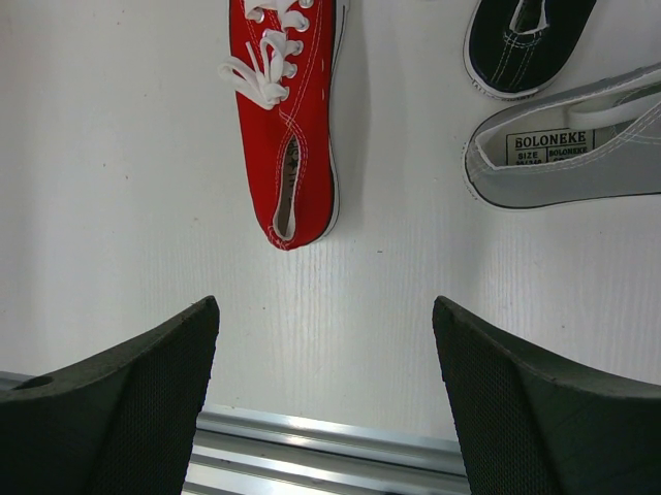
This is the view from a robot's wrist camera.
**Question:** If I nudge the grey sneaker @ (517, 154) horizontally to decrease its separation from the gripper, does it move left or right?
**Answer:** Left

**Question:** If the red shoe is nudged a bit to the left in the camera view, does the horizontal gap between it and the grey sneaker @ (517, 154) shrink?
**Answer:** No

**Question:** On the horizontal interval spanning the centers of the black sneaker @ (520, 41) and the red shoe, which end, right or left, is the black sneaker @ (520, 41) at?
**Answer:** Right

